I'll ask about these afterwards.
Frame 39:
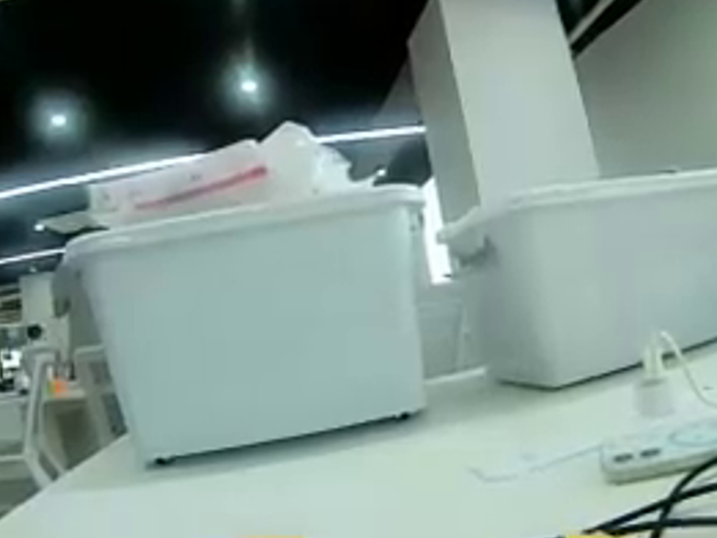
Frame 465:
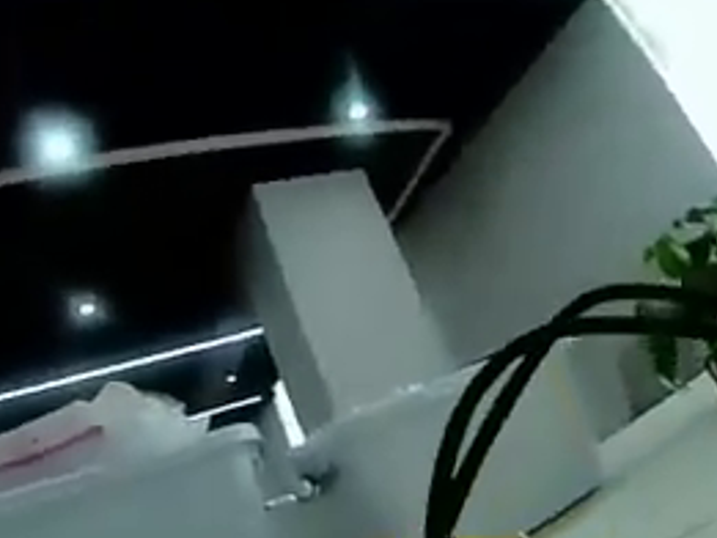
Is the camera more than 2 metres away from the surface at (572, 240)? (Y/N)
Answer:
Y
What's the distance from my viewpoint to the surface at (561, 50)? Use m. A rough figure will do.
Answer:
From the viewpoint of this photo, the surface at (561, 50) is 3.01 metres away.
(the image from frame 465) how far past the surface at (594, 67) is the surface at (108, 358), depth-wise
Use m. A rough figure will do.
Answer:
Measured from the camera, the surface at (108, 358) sits behind the surface at (594, 67) by 2.14 metres.
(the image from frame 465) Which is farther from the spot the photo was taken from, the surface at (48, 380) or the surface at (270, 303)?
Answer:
Comparing how far the surface at (48, 380) and the surface at (270, 303) are from the camera, the farther is the surface at (48, 380).
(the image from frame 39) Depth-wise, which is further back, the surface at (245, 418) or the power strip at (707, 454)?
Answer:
Between the surface at (245, 418) and the power strip at (707, 454), the one lying at greater depth is the surface at (245, 418).
